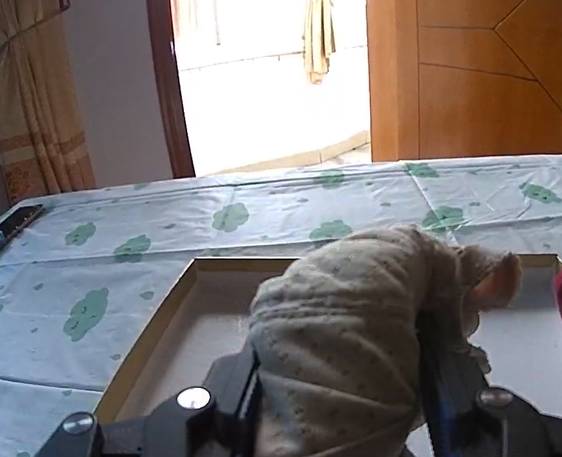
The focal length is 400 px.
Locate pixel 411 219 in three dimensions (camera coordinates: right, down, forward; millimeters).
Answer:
(137, -9, 404)

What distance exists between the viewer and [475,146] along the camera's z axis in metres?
1.030

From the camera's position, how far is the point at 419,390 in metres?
0.084

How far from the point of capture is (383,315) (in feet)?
0.289

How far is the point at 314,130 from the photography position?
291.8 cm

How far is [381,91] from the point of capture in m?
1.412

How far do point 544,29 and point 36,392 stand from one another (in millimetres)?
1065

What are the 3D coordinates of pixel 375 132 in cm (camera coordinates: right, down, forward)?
(37.7, -39.3, 155.9)

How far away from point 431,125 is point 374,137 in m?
0.405

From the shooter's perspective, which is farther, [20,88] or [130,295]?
[20,88]

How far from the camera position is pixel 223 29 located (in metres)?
2.399

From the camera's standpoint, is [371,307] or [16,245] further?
[16,245]

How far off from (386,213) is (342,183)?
0.106 metres

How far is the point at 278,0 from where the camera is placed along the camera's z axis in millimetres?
2427

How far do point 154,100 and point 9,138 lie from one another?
1.398ft

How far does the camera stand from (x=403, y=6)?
109.6 centimetres

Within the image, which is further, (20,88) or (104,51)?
(104,51)

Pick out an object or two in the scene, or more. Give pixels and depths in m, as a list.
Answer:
- wide shallow tray [148, 350]: 0.253 m
- worktop [291, 205]: 0.472 m
